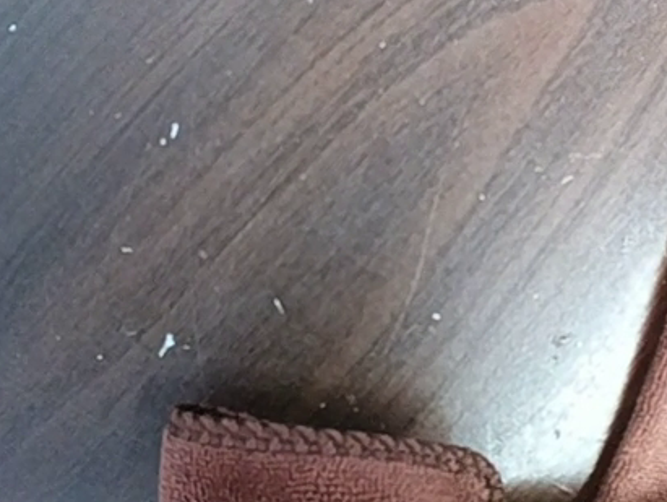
As the crow flies, the surface at x=299, y=307 to the surface at x=60, y=210 is 6.2 cm.
The depth of the surface at x=633, y=233 is 11.2 cm.
In the real scene, the surface at x=434, y=493 and the surface at x=635, y=234 are separated by 7.3 cm, point to point.
